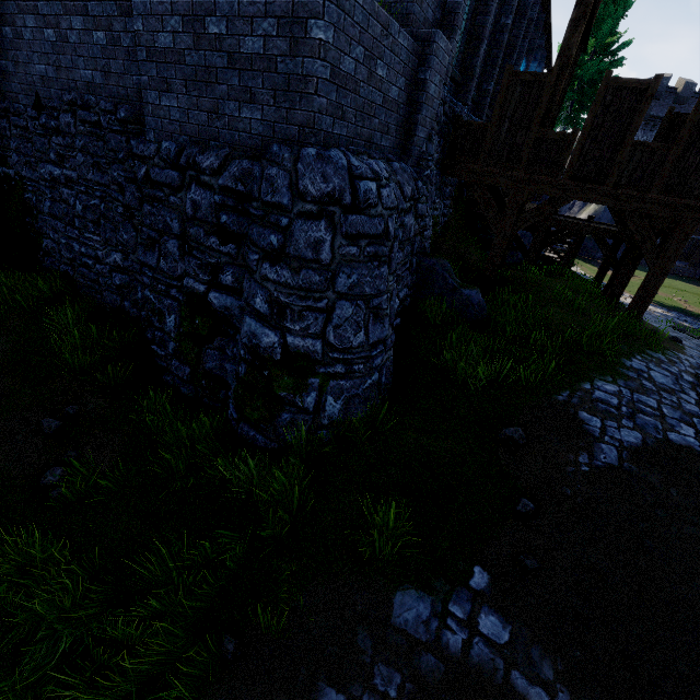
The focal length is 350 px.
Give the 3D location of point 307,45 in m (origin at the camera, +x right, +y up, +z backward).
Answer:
(-0.53, 3.82, -4.39)

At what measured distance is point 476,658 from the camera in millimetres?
3502

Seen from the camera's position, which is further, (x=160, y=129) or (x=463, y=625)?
(x=160, y=129)

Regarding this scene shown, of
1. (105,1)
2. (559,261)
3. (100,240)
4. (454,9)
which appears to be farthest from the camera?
(559,261)

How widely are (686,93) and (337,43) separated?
5162cm

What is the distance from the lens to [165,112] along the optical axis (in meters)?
5.81

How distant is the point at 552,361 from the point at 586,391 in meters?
0.78

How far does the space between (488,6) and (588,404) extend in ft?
39.8

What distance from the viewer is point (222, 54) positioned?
16.3ft

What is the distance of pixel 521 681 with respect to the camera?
3361 millimetres

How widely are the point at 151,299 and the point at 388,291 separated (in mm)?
4739

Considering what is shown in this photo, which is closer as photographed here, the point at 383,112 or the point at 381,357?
the point at 381,357

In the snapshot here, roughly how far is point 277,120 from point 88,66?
445cm

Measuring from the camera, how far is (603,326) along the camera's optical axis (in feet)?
26.7

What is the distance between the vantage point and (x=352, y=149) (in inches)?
214

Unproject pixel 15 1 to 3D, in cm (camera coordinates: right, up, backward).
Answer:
(-633, 660, -663)

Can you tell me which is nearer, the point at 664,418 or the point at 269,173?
the point at 269,173

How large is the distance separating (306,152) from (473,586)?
571 centimetres

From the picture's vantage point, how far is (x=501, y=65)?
594 inches

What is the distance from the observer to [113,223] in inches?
280

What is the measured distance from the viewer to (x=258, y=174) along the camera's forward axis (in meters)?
5.01

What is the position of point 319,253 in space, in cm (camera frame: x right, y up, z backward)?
(-41, 131, -475)

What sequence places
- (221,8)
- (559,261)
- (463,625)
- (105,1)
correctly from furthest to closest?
(559,261), (105,1), (221,8), (463,625)
